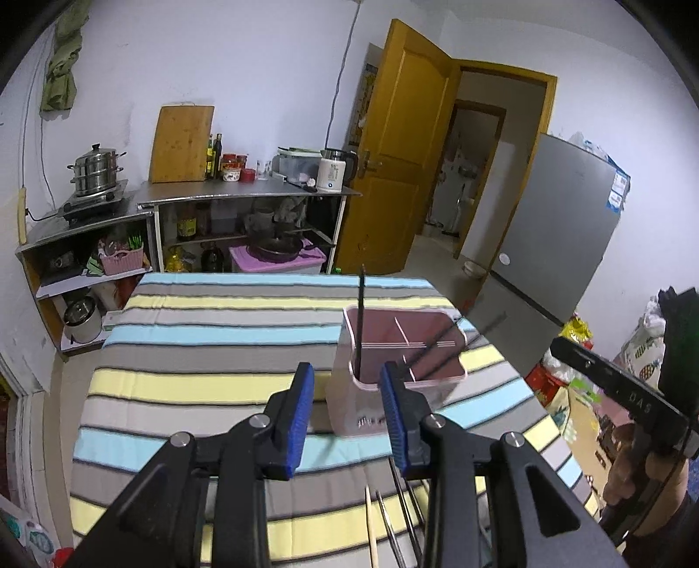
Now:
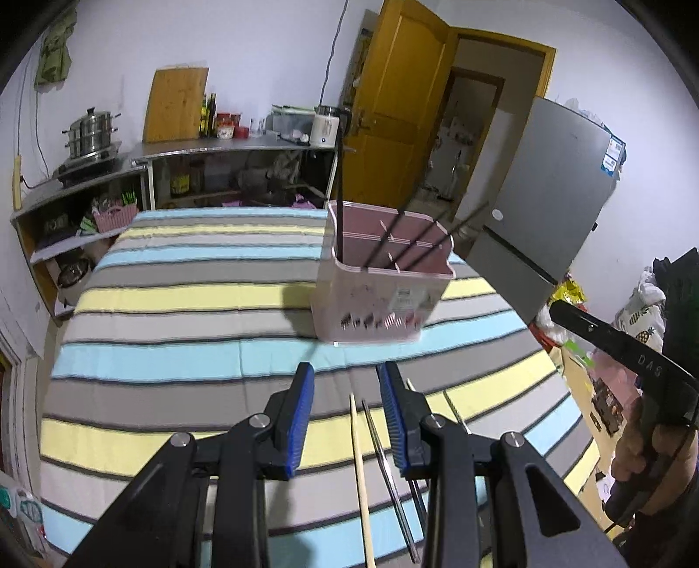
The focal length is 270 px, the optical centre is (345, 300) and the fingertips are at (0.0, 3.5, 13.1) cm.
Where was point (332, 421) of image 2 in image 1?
[349, 511]
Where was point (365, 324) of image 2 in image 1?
[379, 421]
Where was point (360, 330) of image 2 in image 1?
[375, 426]
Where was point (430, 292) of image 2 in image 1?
[442, 391]
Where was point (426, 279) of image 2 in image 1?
[439, 386]
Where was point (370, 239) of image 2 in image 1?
[387, 348]
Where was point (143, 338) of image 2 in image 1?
[162, 432]
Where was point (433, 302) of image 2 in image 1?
[445, 395]
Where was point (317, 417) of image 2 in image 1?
[335, 509]
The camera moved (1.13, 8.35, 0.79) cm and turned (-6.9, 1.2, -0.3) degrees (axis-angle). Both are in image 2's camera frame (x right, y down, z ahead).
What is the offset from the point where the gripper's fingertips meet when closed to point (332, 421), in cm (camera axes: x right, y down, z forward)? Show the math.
Match in image 1: (349, 511)
Lens distortion: too large to triangulate
Depth by eye ≈ 24.6 cm
Right of the camera ≈ -1.3 cm
Down from the camera ≈ 11.9 cm
Offset = (right, down, depth) - fingertips = (-1.3, 11.9, 24.6) - (0.0, 3.5, 13.1) = (-1.3, 8.4, 11.5) cm
Would the fingertips close on that exact spot? no
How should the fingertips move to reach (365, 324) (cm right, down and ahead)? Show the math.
Match in image 1: (379, 421)
Lens distortion: too large to triangulate
Depth by eye ≈ 31.5 cm
Right of the camera = (x - centre x) × depth / focal length = (365 - 345) × 31.5 / 270 = 2.3 cm
Down from the camera = (y - centre y) × depth / focal length = (324 - 300) × 31.5 / 270 = 2.8 cm
Offset = (right, down, depth) - fingertips = (2.3, 2.8, 31.5) - (0.0, 3.5, 13.1) = (2.3, -0.7, 18.4) cm
Would the fingertips close on that exact spot? no
